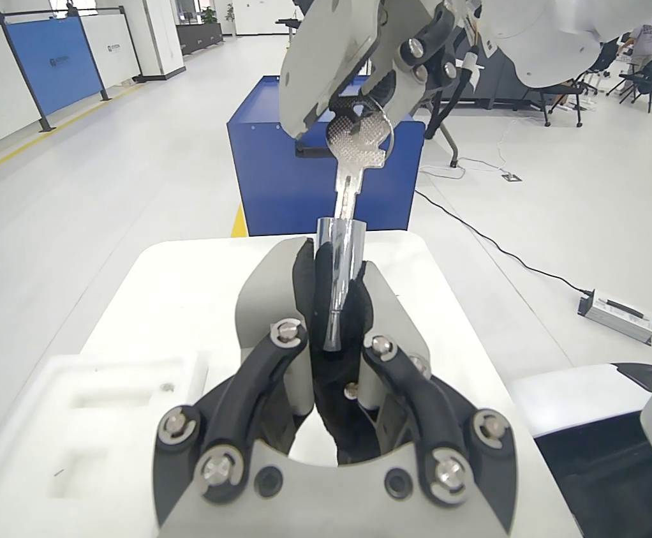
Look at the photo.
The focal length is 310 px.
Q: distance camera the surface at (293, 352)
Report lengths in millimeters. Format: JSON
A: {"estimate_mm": 85}
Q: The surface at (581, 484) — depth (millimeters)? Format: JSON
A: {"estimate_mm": 555}
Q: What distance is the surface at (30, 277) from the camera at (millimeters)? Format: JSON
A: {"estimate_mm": 1459}
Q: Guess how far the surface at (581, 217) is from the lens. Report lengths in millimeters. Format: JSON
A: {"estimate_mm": 1908}
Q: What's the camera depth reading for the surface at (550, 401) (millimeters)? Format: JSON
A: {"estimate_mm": 628}
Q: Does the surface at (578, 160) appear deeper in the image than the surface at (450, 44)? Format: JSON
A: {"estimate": true}
